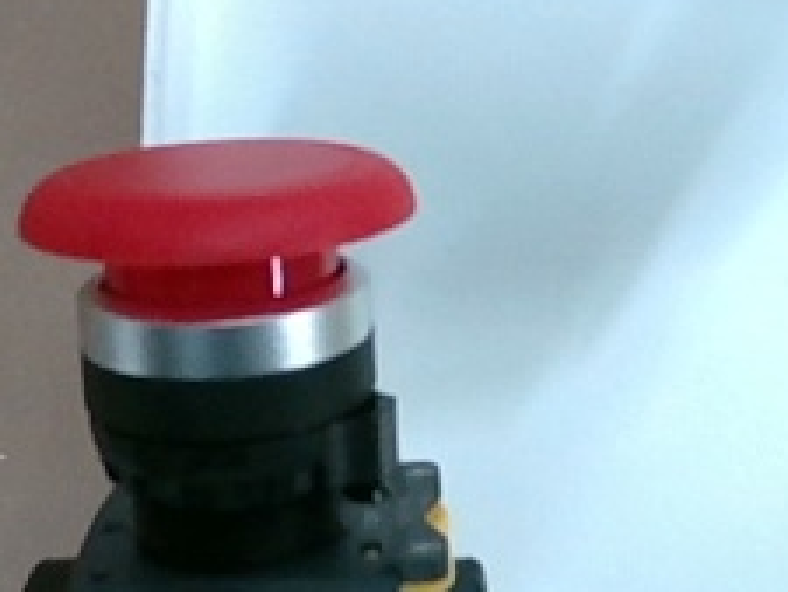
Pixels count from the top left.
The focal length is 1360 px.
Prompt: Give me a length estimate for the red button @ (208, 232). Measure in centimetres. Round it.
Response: 4 centimetres

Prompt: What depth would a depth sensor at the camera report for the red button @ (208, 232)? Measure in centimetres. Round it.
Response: 13 centimetres

